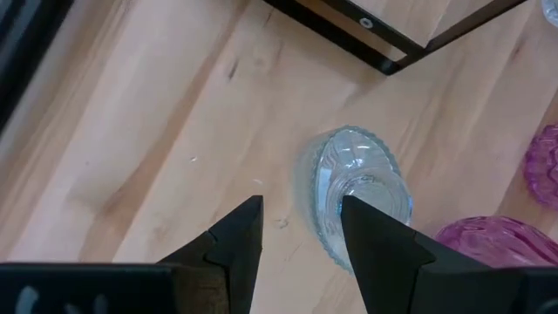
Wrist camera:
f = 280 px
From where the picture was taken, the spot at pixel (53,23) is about 6.8 in away.
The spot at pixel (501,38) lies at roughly 7.9 in from the camera.
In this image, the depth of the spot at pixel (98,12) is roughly 7.0 in.
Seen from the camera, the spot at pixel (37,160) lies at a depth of 7.1 in.
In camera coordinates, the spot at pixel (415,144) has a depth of 7.8 in.
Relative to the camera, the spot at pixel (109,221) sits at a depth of 7.3 in.
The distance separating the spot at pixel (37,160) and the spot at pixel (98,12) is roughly 4.0 in.
